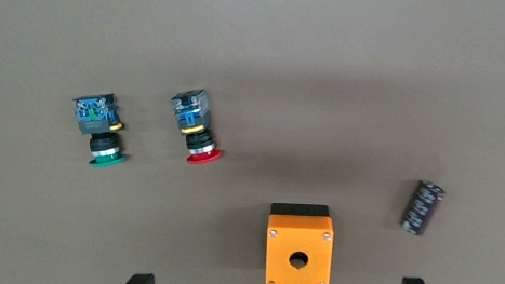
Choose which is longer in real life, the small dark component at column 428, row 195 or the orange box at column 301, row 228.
orange box
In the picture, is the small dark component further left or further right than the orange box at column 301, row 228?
right
